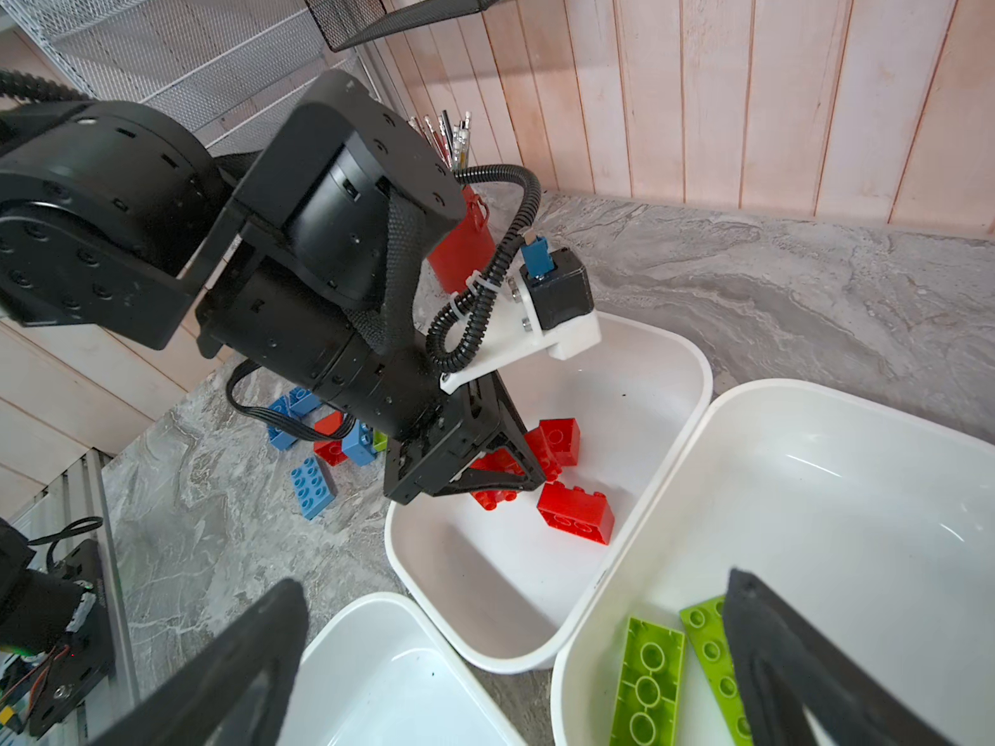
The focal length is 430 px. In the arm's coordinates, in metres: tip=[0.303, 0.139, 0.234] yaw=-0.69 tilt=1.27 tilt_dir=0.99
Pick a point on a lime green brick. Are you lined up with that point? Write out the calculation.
Lime green brick: at (649, 681)
Where the gripper would land if it went straight down: (631, 717)
Offset right in the picture: about 0.013 m
Offset up in the picture: about 0.014 m
Picture right, in the arm's axes = (cos(yaw), sin(yaw)) = (cos(-0.69), sin(-0.69)) = (0.771, -0.637)
Picture up, in the arm's axes = (-sin(yaw), cos(yaw)) = (0.637, 0.771)
Move = offset right * picture right + offset up * picture up = 0.013 * (0.771, -0.637) + 0.014 * (0.637, 0.771) = (0.019, 0.003) m
New position = tip + move = (0.303, 0.139) + (0.019, 0.003) = (0.322, 0.142) m
Distance to move = sqrt(0.019^2 + 0.003^2) = 0.019 m
Lined up (within 0.02 m)? 0.019 < 0.02, so yes
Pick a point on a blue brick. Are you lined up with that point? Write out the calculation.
Blue brick: at (312, 483)
Where the gripper would land if it went straight down: (631, 717)
Offset right in the picture: about -0.288 m
Offset up in the picture: about 0.193 m
Picture right, in the arm's axes = (cos(yaw), sin(yaw)) = (cos(-0.69), sin(-0.69)) = (0.771, -0.637)
Picture up, in the arm's axes = (-sin(yaw), cos(yaw)) = (0.637, 0.771)
Move = offset right * picture right + offset up * picture up = -0.288 * (0.771, -0.637) + 0.193 * (0.637, 0.771) = (-0.099, 0.332) m
New position = tip + move = (0.303, 0.139) + (-0.099, 0.332) = (0.204, 0.471) m
Distance to move = sqrt((-0.099)^2 + 0.332^2) = 0.346 m
Lined up (within 0.02 m)? 0.346 >= 0.02, so no
